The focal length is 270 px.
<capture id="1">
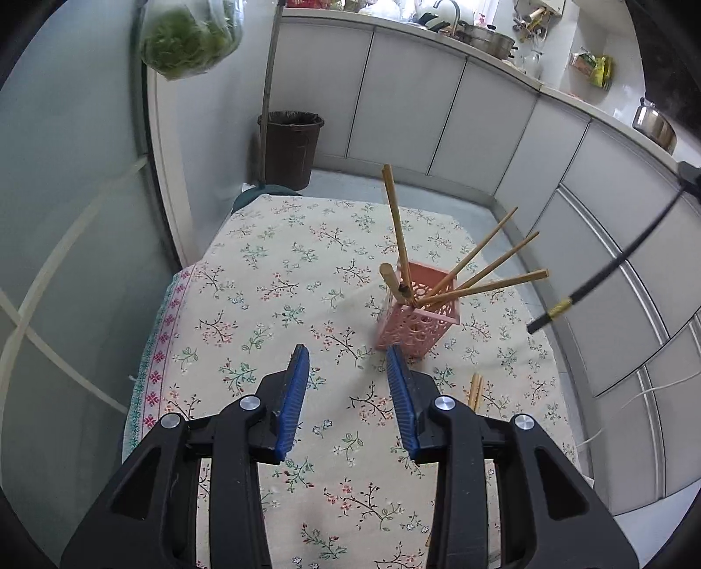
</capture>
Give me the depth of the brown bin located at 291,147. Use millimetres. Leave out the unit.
886
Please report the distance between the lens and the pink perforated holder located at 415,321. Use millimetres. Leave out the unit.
290
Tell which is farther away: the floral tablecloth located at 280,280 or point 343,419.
floral tablecloth located at 280,280
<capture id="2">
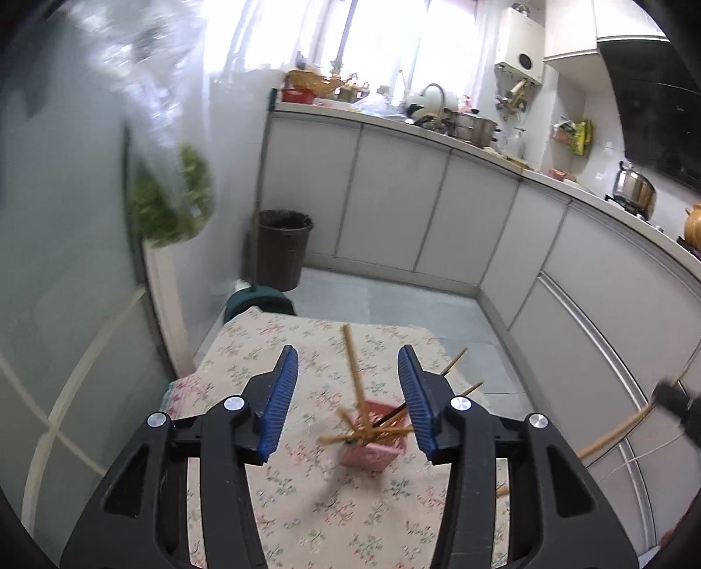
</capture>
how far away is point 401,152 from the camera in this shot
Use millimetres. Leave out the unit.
1067
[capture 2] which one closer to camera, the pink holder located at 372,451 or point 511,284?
pink holder located at 372,451
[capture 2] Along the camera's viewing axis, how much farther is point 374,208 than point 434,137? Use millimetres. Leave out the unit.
198
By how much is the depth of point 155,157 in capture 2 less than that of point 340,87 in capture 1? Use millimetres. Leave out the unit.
766
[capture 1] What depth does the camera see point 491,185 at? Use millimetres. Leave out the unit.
1239
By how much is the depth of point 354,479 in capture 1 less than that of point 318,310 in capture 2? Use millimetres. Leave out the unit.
876
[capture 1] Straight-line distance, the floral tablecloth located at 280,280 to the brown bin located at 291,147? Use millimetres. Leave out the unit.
713
